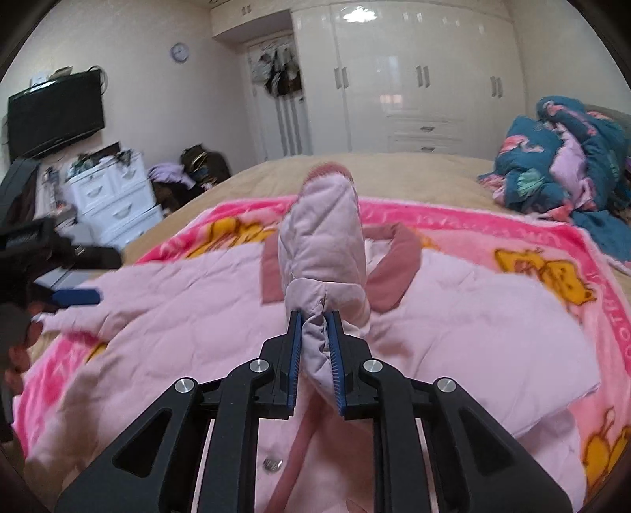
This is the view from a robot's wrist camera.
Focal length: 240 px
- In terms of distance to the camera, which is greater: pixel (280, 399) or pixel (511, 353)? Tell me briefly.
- pixel (511, 353)
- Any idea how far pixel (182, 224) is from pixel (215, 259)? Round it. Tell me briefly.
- Straight line: 40 cm.
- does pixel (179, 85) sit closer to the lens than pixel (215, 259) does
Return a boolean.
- False
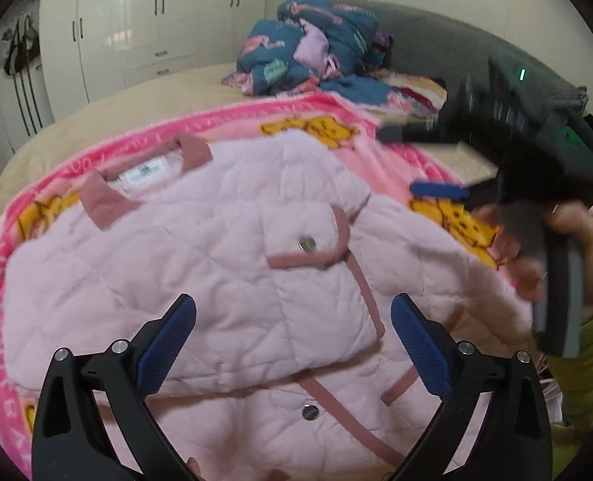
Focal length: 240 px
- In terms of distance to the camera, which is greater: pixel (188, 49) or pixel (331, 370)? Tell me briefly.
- pixel (188, 49)
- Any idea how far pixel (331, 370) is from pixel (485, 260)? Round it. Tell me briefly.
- Straight line: 30 cm.
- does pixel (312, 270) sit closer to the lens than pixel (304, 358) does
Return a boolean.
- False
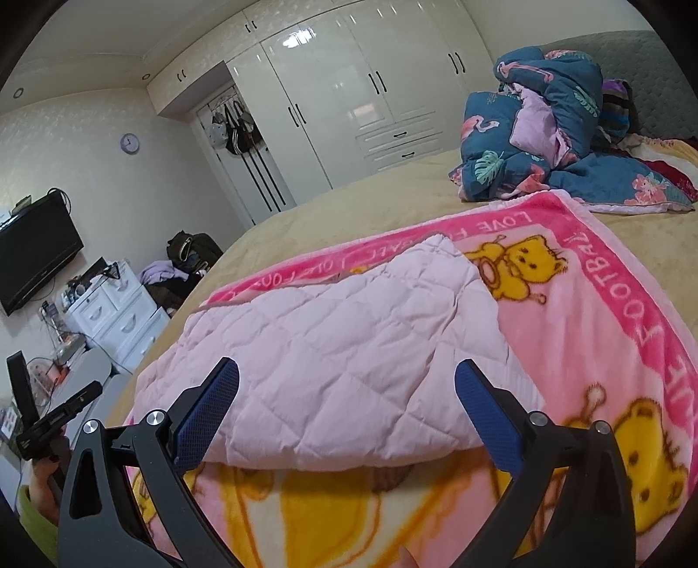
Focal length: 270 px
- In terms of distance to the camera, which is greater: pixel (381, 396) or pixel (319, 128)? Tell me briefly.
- pixel (319, 128)
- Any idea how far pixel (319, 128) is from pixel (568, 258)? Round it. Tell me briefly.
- Straight line: 240 cm.
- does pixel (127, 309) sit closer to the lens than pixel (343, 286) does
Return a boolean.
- False
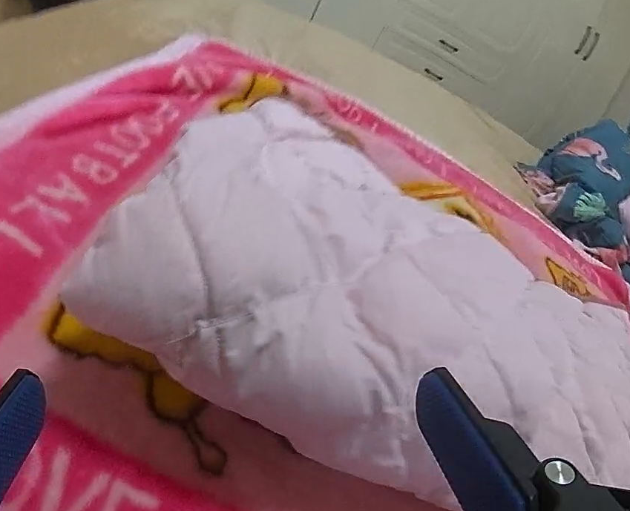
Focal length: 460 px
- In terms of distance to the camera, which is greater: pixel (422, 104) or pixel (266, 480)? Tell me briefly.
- pixel (422, 104)
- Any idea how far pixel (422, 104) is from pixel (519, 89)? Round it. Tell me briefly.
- Straight line: 176 cm.
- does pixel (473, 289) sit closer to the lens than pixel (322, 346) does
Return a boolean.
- False
